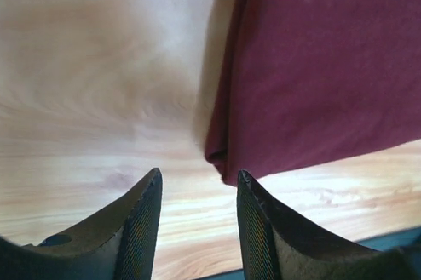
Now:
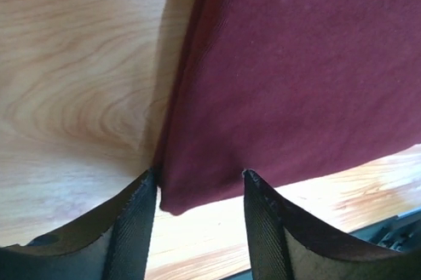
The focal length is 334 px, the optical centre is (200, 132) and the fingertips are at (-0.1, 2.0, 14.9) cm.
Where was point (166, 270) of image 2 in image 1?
[199, 248]
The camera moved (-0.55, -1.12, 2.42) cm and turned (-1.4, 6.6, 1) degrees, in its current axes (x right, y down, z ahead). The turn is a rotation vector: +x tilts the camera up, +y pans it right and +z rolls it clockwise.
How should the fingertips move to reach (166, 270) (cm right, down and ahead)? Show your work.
Same point in image 1: (199, 248)
Lens distortion: small
Corrected for the turn = (199, 248) rotated by (1.4, -6.6, -1) degrees = (162, 240)
Disparity in y = 240 - 270 = -30 px
Pixels from centre = 240 - 132 = 108 px
Depth = (focal length × move down - pixels from centre × move ahead) / disparity = (334 × (-1.12) - 108 × 2.42) / (-30) = (-374.08 - 261.36) / (-30) = -635.44 / (-30) = 21.2 cm
Right of the camera = (x - centre x) × depth / focal length = (166 - 200) × 21.2 / 334 = -2.2 cm
Down from the camera = (y - centre y) × depth / focal length = (270 - 132) × 21.2 / 334 = 8.8 cm
From the fingertips = (right, down, depth) - fingertips = (-2.2, 8.8, 21.2) - (-0.1, 2.0, 14.9) = (-2.1, 6.8, 6.3) cm
Between the fingers? no
